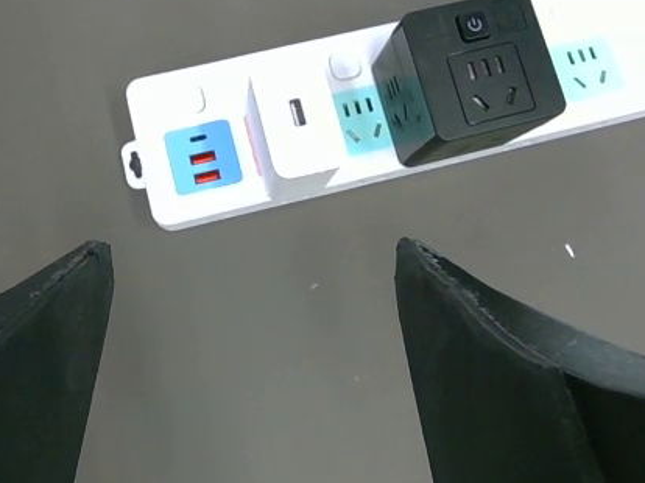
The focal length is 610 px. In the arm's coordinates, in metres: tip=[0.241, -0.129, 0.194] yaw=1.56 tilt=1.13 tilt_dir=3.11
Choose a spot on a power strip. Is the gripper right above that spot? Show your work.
Power strip: pixel (619, 42)
Spot straight below the gripper: (244, 299)
Gap right in the image ~ 0.202 m
Gap up in the image ~ 0.133 m
Image right, in the arm's axes = (cos(yaw), sin(yaw)) = (cos(1.56), sin(1.56)) = (0.011, 1.000)
Image up, in the arm's axes = (-sin(yaw), cos(yaw)) = (-1.000, 0.011)
Move = gap right * image right + gap up * image up = 0.202 * (0.011, 1.000) + 0.133 * (-1.000, 0.011) = (-0.131, 0.203) m
Goal = tip + move = (0.241, -0.129) + (-0.131, 0.203) = (0.110, 0.074) m
Length of the move = sqrt((-0.131)**2 + 0.203**2) = 0.242 m
Lined up (within 0.02 m)? 0.242 >= 0.02, so no
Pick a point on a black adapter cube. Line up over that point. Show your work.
Black adapter cube: pixel (466, 78)
Spot straight below the gripper: (244, 299)
Gap right in the image ~ 0.092 m
Gap up in the image ~ 0.086 m
Image right, in the arm's axes = (cos(yaw), sin(yaw)) = (cos(1.56), sin(1.56)) = (0.011, 1.000)
Image up, in the arm's axes = (-sin(yaw), cos(yaw)) = (-1.000, 0.011)
Move = gap right * image right + gap up * image up = 0.092 * (0.011, 1.000) + 0.086 * (-1.000, 0.011) = (-0.085, 0.093) m
Goal = tip + move = (0.241, -0.129) + (-0.085, 0.093) = (0.156, -0.036) m
Length of the move = sqrt((-0.085)**2 + 0.093**2) = 0.126 m
Lined up to begin with (within 0.02 m)? 0.126 >= 0.02, so no
